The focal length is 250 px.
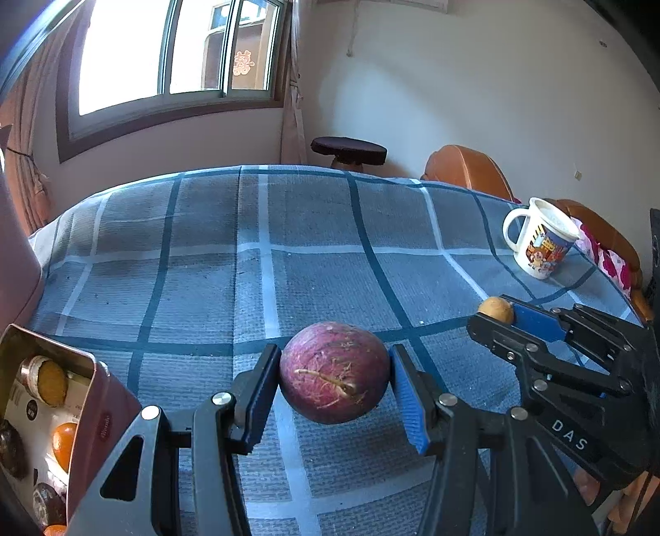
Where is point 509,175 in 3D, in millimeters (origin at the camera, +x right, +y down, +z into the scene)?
(1726, -1064, 1867)

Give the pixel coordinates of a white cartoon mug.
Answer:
(540, 239)

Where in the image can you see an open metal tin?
(99, 396)

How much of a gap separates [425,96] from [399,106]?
0.27 m

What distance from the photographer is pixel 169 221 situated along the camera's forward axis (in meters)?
0.22

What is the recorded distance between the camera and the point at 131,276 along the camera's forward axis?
0.19 m

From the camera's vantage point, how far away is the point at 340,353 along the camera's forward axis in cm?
9.5

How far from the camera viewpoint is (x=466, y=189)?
1.114ft

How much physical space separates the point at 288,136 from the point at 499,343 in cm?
235.9

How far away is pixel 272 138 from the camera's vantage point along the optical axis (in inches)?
73.38

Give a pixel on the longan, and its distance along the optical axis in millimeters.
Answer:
[496, 310], 132 millimeters

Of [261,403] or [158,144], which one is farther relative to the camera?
[158,144]

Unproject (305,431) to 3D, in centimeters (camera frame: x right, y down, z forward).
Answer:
(-1.5, 8.1, 12.3)

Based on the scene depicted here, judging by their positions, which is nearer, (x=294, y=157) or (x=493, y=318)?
(x=493, y=318)

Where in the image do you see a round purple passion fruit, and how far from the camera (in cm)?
(334, 371), 9.1 cm

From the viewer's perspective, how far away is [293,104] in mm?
1797

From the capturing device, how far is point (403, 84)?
5.493ft

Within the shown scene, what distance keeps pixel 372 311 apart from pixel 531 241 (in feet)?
0.90

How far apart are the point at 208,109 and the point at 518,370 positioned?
163.5 cm

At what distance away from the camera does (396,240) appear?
0.28 metres

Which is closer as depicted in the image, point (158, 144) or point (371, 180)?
point (371, 180)

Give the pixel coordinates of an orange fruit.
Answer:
(65,445)

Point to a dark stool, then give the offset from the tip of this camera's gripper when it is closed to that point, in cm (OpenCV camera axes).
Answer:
(349, 151), offset (12.6, -104.3, 160.3)
